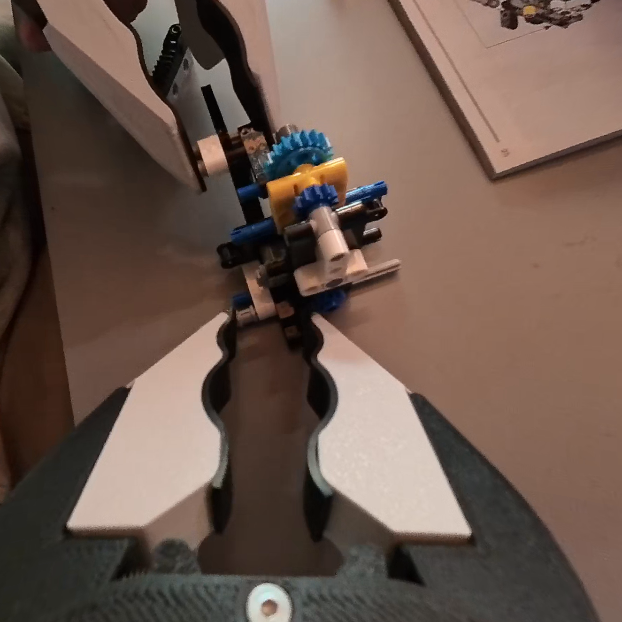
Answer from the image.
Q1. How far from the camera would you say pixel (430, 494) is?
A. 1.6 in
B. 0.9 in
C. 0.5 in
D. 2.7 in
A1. D

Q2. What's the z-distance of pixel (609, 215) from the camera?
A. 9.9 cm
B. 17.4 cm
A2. B

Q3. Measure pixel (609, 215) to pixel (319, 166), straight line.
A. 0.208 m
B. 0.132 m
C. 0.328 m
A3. B

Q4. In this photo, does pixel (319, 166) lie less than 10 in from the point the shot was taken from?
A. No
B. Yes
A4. B

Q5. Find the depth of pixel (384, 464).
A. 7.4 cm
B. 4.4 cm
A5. A

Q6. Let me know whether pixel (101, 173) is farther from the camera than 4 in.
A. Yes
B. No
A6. A

